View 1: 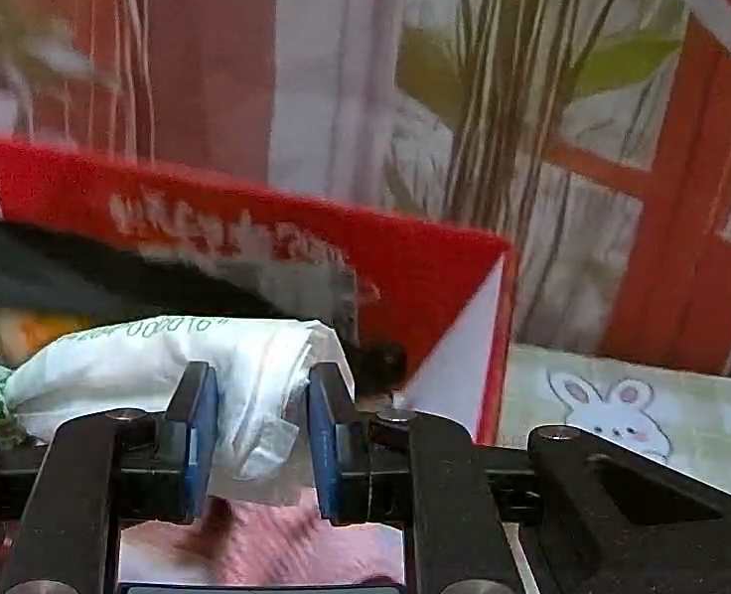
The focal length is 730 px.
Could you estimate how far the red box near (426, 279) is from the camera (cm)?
37.4 cm, roughly.

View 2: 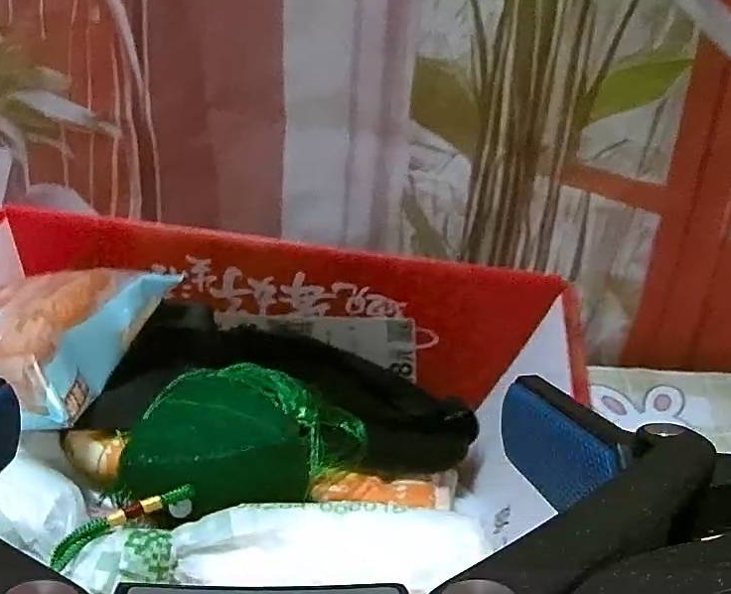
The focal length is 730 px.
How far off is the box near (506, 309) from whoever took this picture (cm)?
Close to 37.4 cm.

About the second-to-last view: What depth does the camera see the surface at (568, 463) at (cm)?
Depth: 8.7 cm.

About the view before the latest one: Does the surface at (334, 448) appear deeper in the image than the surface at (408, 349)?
Nope

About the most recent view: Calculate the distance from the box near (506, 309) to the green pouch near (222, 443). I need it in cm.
Straight line: 17.5 cm.

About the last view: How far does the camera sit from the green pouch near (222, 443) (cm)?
The green pouch near (222, 443) sits about 25.5 cm away.

